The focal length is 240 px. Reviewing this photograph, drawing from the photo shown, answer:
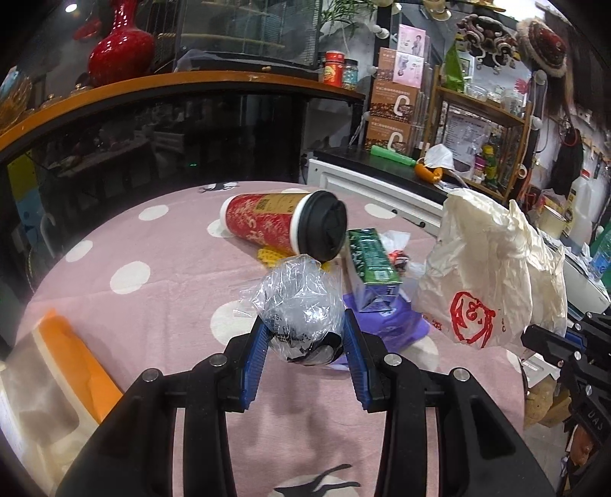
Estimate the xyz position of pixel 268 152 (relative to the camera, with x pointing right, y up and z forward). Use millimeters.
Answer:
(-232, 628, 1309)

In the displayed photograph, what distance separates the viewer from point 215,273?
11.63 inches

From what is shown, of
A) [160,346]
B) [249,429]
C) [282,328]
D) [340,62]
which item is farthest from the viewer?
[340,62]

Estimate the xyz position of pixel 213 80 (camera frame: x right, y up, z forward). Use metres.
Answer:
(-0.206, 0.391, 0.380)

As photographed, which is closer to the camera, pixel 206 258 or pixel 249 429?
pixel 249 429

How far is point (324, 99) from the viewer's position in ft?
3.485

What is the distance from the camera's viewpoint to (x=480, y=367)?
7.96 inches

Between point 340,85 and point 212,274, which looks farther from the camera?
point 340,85

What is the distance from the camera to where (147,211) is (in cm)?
41.3

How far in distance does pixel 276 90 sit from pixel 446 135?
2.016 feet

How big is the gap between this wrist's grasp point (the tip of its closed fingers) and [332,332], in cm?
3.1

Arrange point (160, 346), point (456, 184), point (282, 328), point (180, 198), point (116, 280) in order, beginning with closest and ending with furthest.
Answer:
1. point (282, 328)
2. point (160, 346)
3. point (116, 280)
4. point (180, 198)
5. point (456, 184)

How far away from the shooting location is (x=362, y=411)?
0.563ft

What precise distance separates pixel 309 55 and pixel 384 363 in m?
1.043

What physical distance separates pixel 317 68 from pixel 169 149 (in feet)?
3.306

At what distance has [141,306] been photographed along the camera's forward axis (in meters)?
0.232

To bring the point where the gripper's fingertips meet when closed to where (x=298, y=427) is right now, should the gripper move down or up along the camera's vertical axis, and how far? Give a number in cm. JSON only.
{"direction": "down", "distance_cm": 10.6}

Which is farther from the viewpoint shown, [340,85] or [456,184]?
[340,85]

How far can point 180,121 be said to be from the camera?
1.138 meters

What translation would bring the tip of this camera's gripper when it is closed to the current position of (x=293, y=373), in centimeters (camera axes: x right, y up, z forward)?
(-1.2, -7.4, 6.9)

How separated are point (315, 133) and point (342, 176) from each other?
644 millimetres

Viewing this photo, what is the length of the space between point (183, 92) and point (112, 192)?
804 mm

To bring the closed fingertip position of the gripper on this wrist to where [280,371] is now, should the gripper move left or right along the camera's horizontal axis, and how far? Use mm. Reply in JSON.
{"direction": "left", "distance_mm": 24}

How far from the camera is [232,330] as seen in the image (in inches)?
9.04

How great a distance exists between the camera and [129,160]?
99.8 centimetres

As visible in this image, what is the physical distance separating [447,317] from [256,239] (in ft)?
0.801

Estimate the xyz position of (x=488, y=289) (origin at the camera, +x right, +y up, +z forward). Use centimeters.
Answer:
(9.7, -1.7, 9.7)
